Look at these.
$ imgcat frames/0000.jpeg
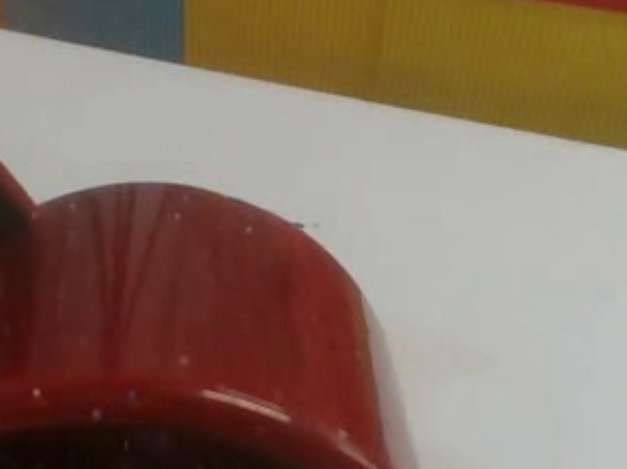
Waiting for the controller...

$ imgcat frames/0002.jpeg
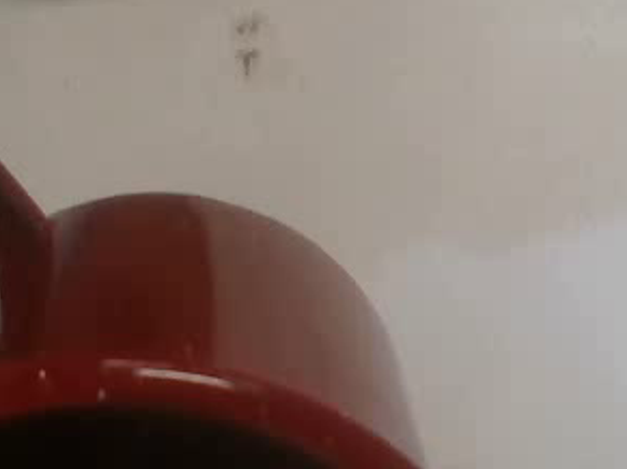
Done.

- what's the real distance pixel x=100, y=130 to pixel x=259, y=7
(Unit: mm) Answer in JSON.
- {"value_mm": 49}
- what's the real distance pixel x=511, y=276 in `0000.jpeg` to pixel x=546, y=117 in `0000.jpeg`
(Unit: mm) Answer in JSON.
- {"value_mm": 434}
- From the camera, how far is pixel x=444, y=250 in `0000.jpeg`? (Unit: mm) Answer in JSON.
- {"value_mm": 604}
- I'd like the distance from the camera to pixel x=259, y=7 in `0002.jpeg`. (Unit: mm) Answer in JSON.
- {"value_mm": 320}
